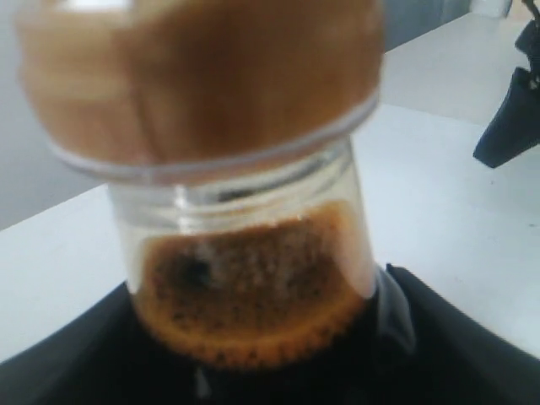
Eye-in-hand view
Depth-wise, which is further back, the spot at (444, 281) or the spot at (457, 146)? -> the spot at (457, 146)
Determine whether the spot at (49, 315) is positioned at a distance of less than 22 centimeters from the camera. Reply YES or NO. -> NO
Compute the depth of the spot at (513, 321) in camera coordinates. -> 31.3 centimeters
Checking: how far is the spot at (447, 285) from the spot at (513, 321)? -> 5.3 centimeters
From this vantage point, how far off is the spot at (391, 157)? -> 55.8 centimeters
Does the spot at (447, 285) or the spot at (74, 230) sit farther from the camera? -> the spot at (74, 230)
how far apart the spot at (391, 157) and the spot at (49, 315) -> 43.0 centimeters
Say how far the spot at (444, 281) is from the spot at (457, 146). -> 28.2 centimeters
